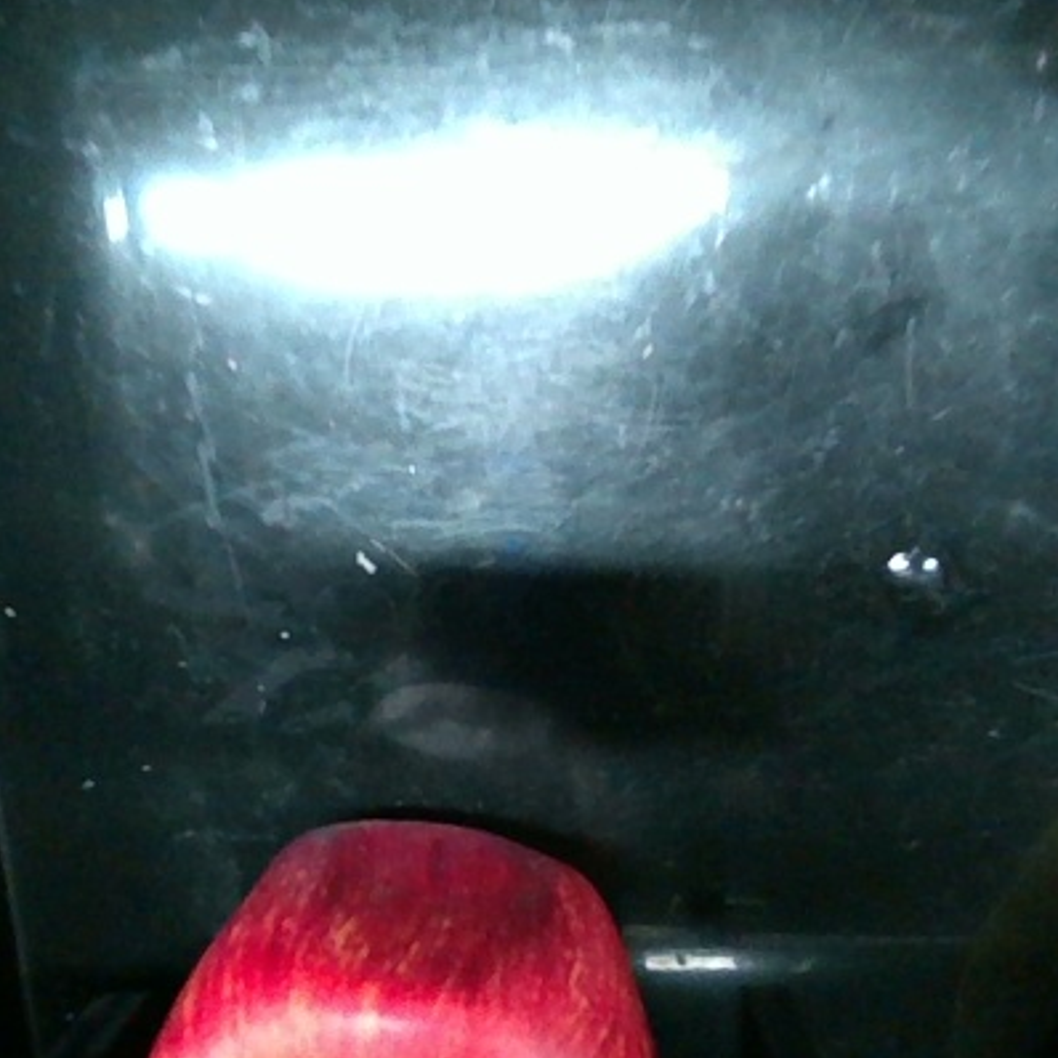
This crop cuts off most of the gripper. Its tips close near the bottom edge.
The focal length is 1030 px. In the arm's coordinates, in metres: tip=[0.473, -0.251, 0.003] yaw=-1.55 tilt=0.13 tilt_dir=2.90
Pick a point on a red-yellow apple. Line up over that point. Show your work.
Red-yellow apple: at (392, 1040)
Where the gripper would land: (451, 1017)
Error right in the image ~ 0.000 m
Error up in the image ~ 0.030 m (measured parallel to the ground, though from here the point appears below the landing spot)
Image right, in the arm's axes = (cos(yaw), sin(yaw)) = (cos(-1.55), sin(-1.55)) = (0.021, -1.000)
Image up, in the arm's axes = (-sin(yaw), cos(yaw)) = (1.000, 0.021)
Move = error right * image right + error up * image up = 0.000 * (0.021, -1.000) + 0.030 * (1.000, 0.021) = (0.030, 0.001) m
Target = tip + move = (0.473, -0.251) + (0.030, 0.001) = (0.503, -0.250) m
Distance to move = sqrt(0.030**2 + 0.001**2) = 0.030 m
Lined up already (within 0.02 m)? 0.030 >= 0.02, so no
